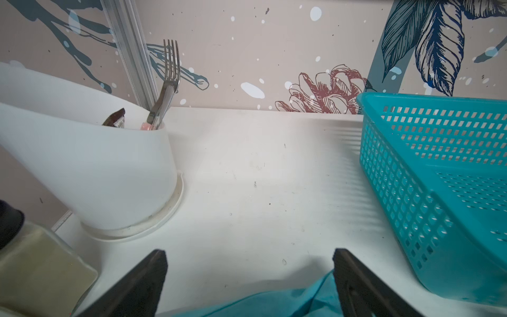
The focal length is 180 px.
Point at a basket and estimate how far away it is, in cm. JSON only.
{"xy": [433, 142], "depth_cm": 28.9}
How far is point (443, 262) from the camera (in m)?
0.141
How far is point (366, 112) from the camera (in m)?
0.232
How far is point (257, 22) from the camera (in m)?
0.368
